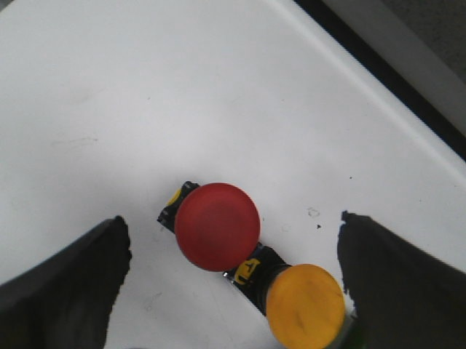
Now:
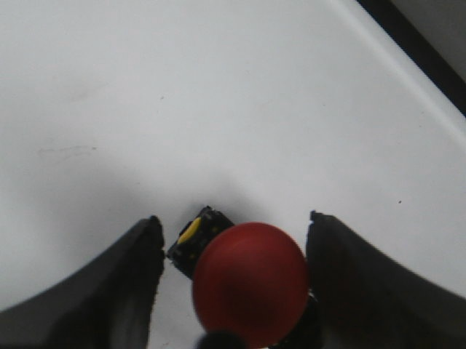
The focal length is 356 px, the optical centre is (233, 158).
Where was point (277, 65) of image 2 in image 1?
[242, 68]
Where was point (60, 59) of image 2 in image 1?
[66, 70]
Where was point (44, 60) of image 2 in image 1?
[54, 72]
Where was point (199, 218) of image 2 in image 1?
[180, 188]
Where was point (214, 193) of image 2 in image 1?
[194, 173]
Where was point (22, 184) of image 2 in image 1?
[40, 169]
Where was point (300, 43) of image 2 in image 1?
[261, 49]
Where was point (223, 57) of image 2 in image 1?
[198, 63]
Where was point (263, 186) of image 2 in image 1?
[234, 166]
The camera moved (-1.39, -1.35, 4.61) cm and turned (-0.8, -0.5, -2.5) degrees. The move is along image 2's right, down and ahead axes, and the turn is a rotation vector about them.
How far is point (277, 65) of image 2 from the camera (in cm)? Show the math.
Same point in image 1: (242, 68)
Lens distortion: small
With the camera's turn undone = (242, 68) rotated by (0.8, 0.5, 2.5) degrees = (249, 63)
Shift in x = 249 - 277 = -28 px
Pixels from centre = 249 - 233 = 16 px
Depth = (focal length * move right - pixels from centre * move ahead) / shift = (356 * (-1.39) - 16 * 4.61) / (-28) = (-494.84 - 73.76) / (-28) = -568.6 / (-28) = 20.3 cm
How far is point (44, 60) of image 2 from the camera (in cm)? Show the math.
Same point in image 1: (54, 72)
Lens distortion: small
With the camera's turn undone = (54, 72) rotated by (0.8, 0.5, 2.5) degrees = (61, 59)
Shift in x = 61 - 44 = 17 px
Pixels from centre = 61 - 233 = -172 px
Depth = (focal length * move right - pixels from centre * move ahead) / shift = (356 * (-1.39) - (-172) * 4.61) / 17 = (-494.84 - (-792.92)) / 17 = 298.08 / 17 = 17.5 cm
